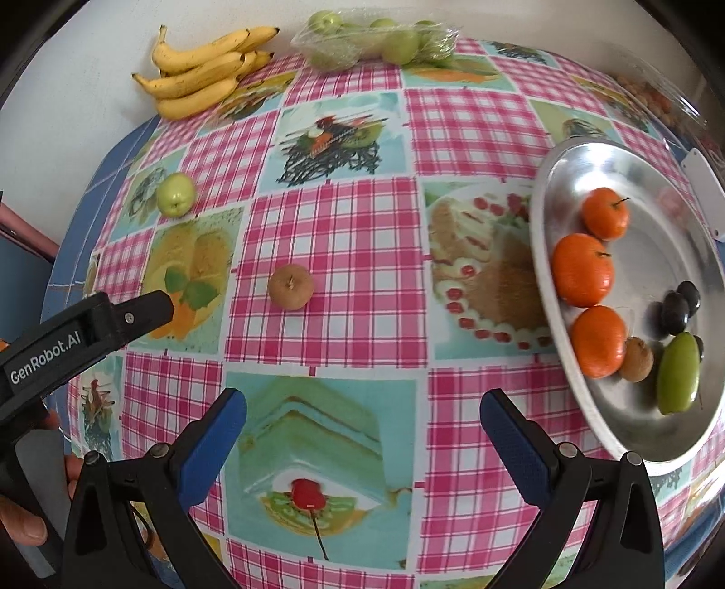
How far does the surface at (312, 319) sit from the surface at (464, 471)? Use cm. 11.9 centimeters
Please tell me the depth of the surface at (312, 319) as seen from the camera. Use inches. 6.2 inches
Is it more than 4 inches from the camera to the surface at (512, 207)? Yes
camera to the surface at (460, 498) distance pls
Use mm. 115 millimeters
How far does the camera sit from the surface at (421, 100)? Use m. 0.195 meters
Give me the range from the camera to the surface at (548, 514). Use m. 0.040 meters
